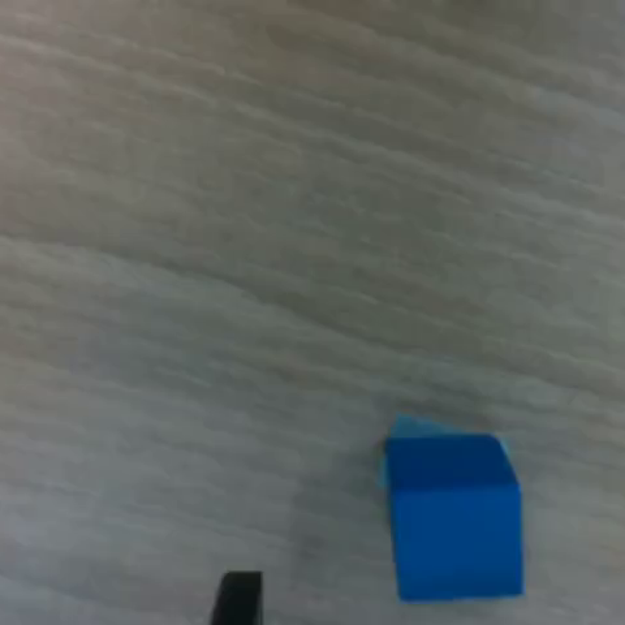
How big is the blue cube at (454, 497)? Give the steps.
Real size ≈ 3.5 cm
Edge pixels: (451, 436), (460, 598)
Size in the image = sqrt((460 - 451)^2 + (598 - 436)^2) = 162 px
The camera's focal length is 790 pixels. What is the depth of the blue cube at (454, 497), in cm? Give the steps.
Distance = focal length * real size / size in the image = 790 * 3.5 / 162 = 17.1 cm
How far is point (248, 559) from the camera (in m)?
0.19
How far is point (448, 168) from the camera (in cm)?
16.8
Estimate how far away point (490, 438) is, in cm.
18.0
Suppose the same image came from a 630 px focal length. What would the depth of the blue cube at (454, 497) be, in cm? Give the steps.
Distance = focal length * real size / size in the image = 630 * 3.5 / 162 = 13.6 cm
